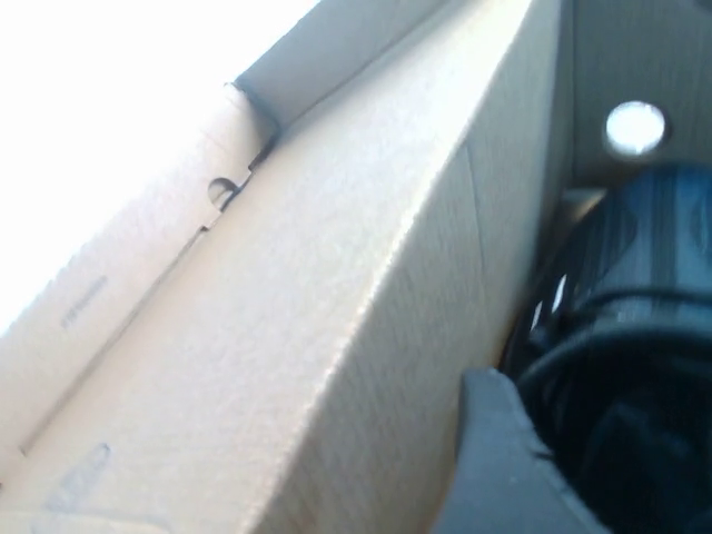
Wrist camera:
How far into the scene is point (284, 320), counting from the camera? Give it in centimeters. 17.6
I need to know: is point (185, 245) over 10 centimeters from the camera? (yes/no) Yes.
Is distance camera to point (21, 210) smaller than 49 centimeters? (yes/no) Yes.
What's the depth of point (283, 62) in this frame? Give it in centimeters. 38.1
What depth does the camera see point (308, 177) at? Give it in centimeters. 27.3
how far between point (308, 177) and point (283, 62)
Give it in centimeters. 13.7
